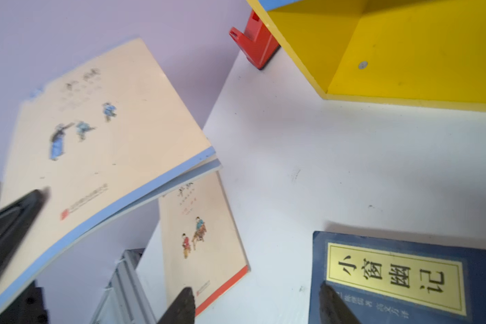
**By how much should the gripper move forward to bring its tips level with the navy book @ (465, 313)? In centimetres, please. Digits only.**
3.3

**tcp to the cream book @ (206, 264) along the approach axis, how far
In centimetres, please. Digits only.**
17.7

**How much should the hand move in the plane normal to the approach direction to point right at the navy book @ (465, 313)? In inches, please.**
right 5.3 and down 2.2

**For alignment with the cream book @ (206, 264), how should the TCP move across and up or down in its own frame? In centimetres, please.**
left 7.0 and down 17.6

